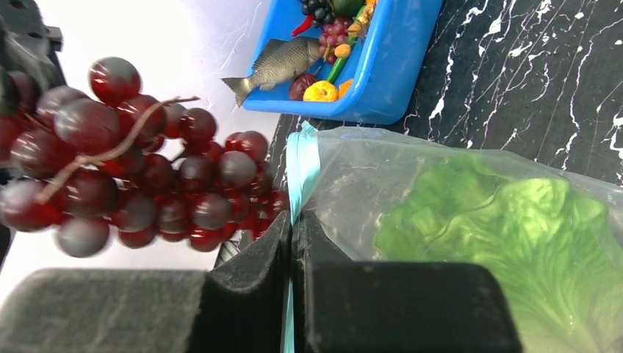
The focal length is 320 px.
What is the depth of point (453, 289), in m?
0.03
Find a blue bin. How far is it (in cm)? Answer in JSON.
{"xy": [383, 64], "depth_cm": 36.7}
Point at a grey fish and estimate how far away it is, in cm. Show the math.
Pixel: (286, 58)
Endpoints: (228, 86), (317, 39)
Apparent size = sqrt((317 - 228)**2 + (86 - 39)**2) = 101 px
Real size ~ 18.1 cm
Distance = focal length * real size / apparent size = 320 * 18.1 / 101 = 57.3 cm
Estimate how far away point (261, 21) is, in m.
0.67
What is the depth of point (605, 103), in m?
0.27
